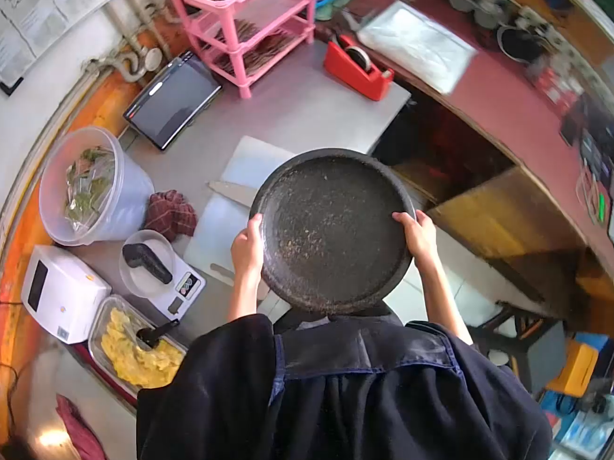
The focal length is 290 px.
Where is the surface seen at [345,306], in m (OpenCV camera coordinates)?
(0.065, 0.130, 0.479)

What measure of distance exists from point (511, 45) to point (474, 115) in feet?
1.437

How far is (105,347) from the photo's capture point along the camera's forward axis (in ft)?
1.908

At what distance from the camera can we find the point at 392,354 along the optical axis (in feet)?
0.852

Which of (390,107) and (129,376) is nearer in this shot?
(129,376)

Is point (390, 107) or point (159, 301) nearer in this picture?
point (159, 301)

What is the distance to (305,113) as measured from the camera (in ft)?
2.367

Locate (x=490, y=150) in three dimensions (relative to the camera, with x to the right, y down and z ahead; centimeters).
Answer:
(83.7, -37.4, 109.7)

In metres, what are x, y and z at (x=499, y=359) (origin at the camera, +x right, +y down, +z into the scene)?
(0.903, 0.605, 1.037)

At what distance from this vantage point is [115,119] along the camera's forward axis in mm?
615

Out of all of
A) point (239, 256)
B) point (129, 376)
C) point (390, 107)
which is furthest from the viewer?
point (390, 107)

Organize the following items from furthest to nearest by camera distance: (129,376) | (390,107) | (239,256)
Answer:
1. (390,107)
2. (129,376)
3. (239,256)

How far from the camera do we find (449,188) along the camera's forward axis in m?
1.317

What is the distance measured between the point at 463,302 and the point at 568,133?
1.064m

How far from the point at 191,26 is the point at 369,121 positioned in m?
0.531

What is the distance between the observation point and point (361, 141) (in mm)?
706

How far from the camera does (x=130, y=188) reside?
541mm

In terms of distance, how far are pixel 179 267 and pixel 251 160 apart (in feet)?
1.023

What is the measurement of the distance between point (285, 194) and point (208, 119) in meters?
0.366

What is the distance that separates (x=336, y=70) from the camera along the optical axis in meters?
0.709

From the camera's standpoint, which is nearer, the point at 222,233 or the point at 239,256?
the point at 239,256

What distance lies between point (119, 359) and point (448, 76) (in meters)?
1.182

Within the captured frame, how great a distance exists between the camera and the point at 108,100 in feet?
1.832
